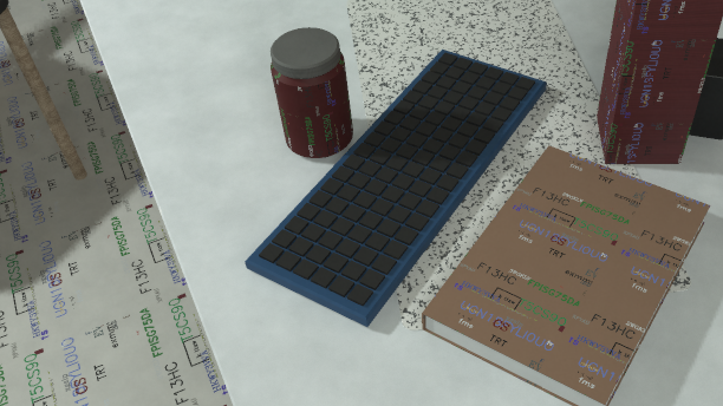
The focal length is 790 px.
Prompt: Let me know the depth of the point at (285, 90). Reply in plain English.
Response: The camera is 0.754 metres from the point at (285, 90).

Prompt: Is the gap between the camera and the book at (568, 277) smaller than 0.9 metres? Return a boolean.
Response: True

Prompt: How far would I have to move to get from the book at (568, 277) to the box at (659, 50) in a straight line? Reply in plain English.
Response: Looks like 0.213 metres.

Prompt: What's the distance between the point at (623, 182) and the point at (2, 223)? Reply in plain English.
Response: Best guess: 1.423 metres.

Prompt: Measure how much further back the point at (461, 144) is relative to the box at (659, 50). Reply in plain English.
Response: 0.114 metres.

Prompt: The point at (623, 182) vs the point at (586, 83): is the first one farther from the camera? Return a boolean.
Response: False

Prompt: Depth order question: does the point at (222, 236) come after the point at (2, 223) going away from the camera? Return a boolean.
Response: False

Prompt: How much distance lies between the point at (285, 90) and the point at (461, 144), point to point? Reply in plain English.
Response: Around 0.181 metres.

